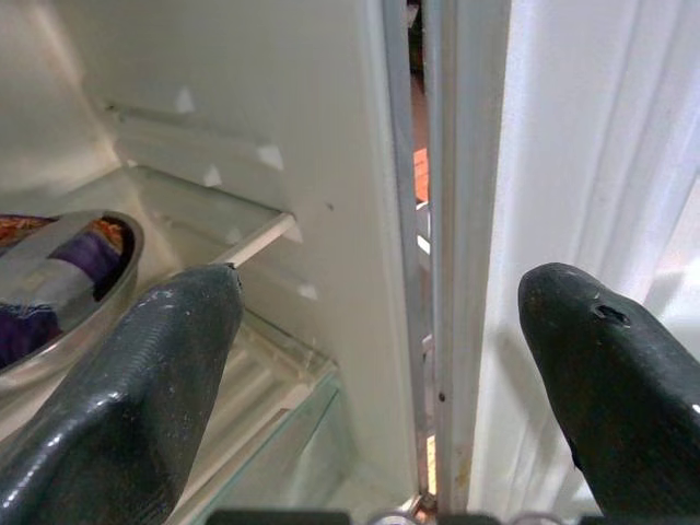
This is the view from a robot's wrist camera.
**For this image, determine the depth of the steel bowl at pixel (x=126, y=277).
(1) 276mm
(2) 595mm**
1

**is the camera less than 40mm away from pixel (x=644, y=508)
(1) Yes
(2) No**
2

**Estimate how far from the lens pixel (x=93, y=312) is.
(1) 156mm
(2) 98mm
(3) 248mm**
3

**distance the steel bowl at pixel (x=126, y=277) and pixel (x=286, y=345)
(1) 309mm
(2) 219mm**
2

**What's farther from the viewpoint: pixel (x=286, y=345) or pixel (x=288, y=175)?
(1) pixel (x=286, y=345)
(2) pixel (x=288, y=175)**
1

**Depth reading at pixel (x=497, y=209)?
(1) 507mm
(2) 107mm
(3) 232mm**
3

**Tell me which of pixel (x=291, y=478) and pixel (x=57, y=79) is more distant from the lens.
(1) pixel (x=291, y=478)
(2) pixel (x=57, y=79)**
1

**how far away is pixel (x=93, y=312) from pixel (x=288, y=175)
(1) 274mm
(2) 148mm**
2

